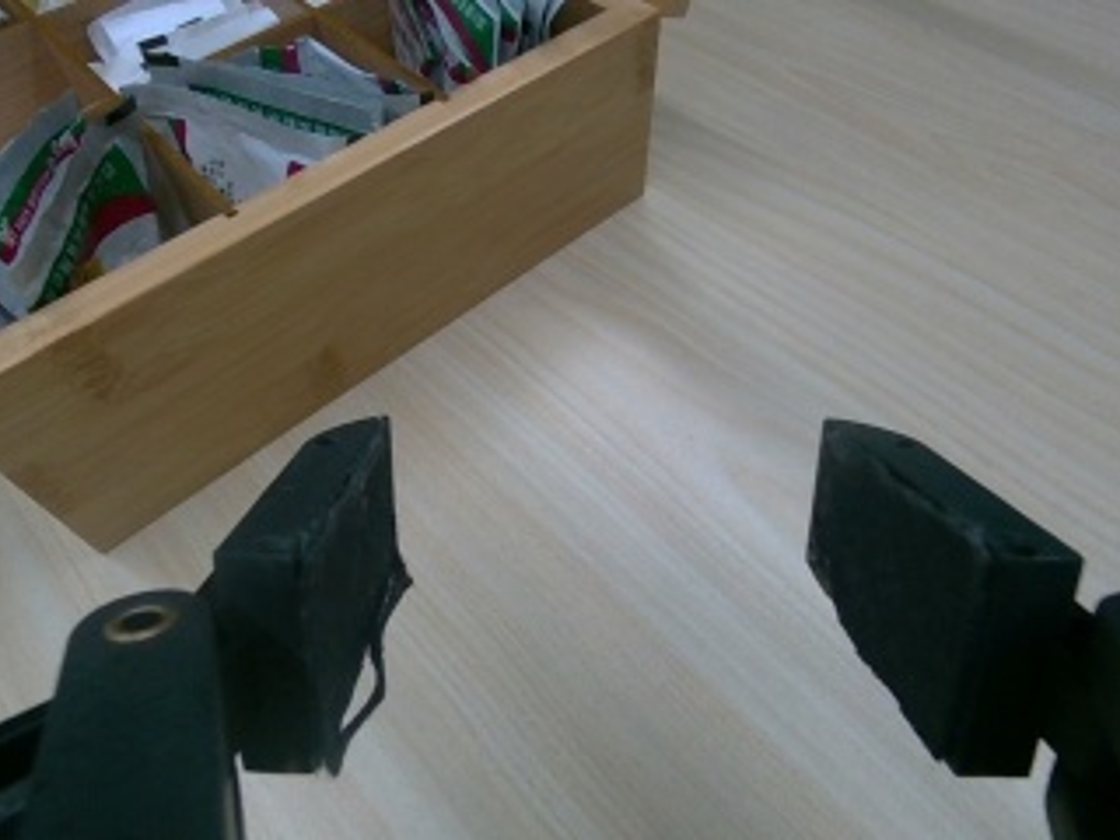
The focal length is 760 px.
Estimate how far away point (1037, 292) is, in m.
0.269
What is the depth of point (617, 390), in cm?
25.0
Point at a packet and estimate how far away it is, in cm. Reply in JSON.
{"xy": [313, 106], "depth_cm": 21.7}
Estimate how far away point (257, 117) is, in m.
0.214
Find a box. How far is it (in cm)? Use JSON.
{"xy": [124, 393], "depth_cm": 19.4}
